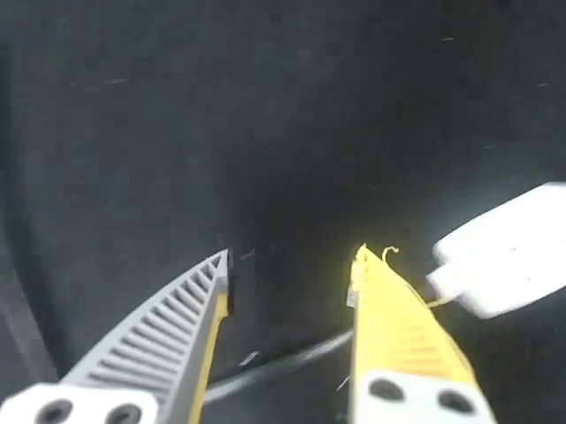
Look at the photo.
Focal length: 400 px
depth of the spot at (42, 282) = 140 mm.
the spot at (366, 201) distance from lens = 147 mm.
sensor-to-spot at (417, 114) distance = 145 mm.
